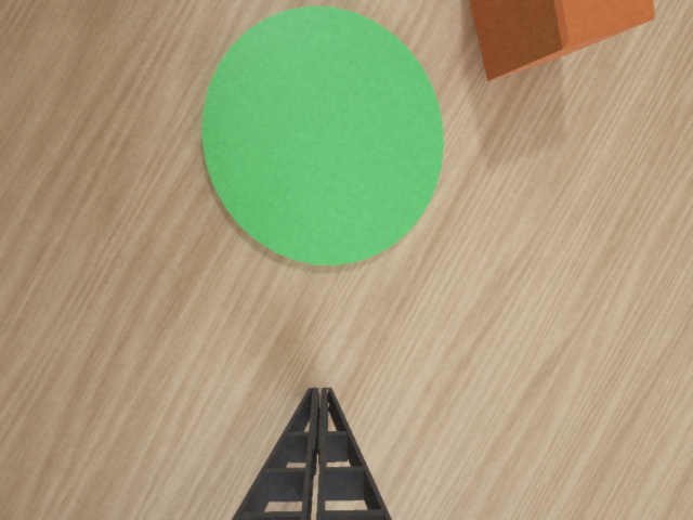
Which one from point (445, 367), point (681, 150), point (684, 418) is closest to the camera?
point (445, 367)

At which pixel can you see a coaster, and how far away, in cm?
(323,135), 14.8 cm

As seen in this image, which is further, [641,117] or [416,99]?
[641,117]

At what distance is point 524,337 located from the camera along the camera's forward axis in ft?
0.643

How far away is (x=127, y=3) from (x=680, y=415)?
0.339m

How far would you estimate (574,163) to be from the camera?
0.190 m

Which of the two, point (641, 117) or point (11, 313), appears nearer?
point (11, 313)

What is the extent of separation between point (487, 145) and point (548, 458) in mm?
165

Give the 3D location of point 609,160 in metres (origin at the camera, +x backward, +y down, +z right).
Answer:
(-0.196, -0.048, 0.127)

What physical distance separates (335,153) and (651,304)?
19.5cm

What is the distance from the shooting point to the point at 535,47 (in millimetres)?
141

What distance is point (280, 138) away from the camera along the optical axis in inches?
5.65

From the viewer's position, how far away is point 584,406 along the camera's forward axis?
21.5 cm

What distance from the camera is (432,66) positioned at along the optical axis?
16.1cm

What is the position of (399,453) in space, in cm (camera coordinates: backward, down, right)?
(-18.3, 8.8, 2.4)

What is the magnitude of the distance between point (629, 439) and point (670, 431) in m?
0.033

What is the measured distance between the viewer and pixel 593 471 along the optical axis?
0.738ft

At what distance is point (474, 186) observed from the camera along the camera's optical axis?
0.575 ft
